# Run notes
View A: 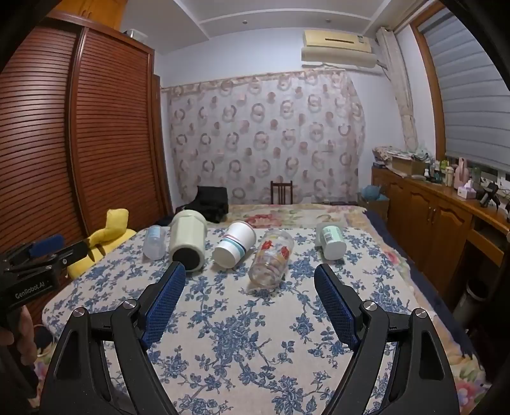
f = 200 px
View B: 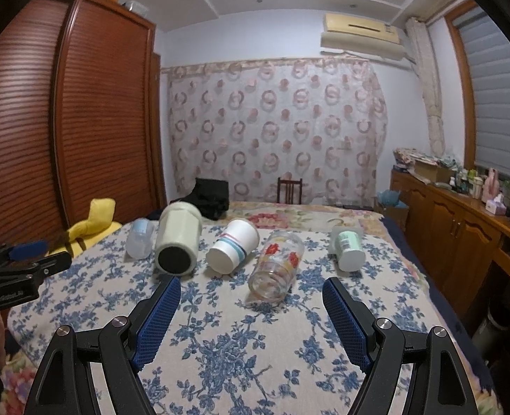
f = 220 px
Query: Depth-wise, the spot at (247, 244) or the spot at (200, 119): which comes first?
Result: the spot at (247, 244)
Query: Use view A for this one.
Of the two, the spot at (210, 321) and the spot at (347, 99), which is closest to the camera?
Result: the spot at (210, 321)
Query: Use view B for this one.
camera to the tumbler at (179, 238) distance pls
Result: 0.31 m
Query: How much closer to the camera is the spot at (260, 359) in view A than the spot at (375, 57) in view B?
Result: 1.39 m
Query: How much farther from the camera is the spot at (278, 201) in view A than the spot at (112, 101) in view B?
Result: 1.35 m
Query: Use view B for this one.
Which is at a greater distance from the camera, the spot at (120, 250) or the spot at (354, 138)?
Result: the spot at (354, 138)
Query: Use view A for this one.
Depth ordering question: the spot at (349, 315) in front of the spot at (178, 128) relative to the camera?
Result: yes
